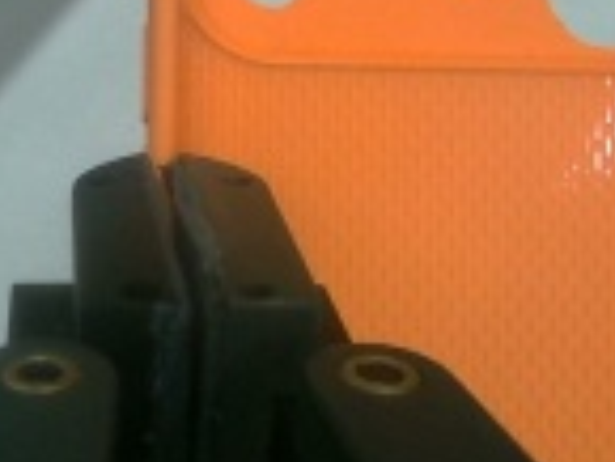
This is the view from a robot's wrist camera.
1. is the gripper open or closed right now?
it's pretty much closed, with just a narrow gap between the fingers.
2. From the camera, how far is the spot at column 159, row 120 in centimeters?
10
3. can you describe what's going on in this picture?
a black gripper is reaching in from the bottom, with its two fingers at the left edge of a bright orange, textured item that looks like a phone case. behind it is a plain pale grey surface. the picture is a bit blurry.
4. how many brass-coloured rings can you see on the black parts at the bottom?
there are two brass-coloured rings.
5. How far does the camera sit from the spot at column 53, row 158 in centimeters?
19
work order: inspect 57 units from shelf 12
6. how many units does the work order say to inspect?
57 units
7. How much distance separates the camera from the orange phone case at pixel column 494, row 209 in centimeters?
11
